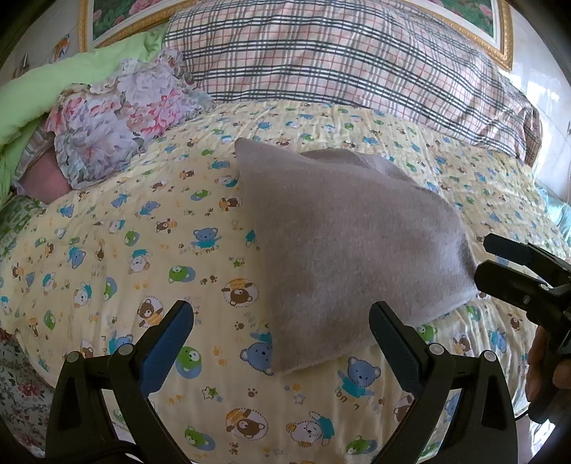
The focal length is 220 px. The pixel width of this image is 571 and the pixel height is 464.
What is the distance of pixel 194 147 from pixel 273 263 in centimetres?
34.9

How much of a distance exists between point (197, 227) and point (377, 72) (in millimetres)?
573

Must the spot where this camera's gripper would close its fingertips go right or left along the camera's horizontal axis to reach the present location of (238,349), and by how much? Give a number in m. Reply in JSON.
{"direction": "left", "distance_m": 0.033}

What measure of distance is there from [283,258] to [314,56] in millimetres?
539

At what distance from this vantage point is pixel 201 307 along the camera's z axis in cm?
17.8

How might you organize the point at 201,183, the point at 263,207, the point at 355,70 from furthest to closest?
the point at 355,70 → the point at 201,183 → the point at 263,207

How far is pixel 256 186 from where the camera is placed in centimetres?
20.7

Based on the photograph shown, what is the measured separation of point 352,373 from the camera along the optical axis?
142 mm

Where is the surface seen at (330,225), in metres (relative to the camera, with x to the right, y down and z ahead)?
(0.037, -0.011, 0.163)

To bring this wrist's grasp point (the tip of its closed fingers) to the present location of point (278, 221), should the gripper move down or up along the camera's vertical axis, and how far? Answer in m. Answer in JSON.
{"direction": "up", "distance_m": 0.049}

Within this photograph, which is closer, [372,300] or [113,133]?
[372,300]

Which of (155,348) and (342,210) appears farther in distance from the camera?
(342,210)

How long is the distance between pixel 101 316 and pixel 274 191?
0.211 m

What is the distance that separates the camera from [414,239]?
0.168 m

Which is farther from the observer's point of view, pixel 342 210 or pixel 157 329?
pixel 342 210

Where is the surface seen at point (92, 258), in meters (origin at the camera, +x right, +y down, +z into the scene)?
(-0.231, 0.023, 0.196)

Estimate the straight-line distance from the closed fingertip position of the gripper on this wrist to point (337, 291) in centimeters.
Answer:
4.0

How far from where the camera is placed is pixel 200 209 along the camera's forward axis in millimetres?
271

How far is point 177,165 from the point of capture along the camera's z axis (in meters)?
0.348

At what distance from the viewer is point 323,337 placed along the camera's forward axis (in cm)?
13.1

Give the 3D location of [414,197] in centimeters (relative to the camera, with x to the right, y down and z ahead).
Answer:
(13.4, -4.2, 18.9)

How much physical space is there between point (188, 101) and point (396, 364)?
671 millimetres

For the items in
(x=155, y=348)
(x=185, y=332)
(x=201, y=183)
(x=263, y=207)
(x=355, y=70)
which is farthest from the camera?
(x=355, y=70)

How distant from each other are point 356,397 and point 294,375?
52mm

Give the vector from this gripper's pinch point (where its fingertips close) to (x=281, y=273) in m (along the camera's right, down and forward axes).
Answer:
(0.000, -0.011, 0.020)

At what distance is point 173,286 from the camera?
0.188m

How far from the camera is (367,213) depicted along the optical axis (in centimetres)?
17.2
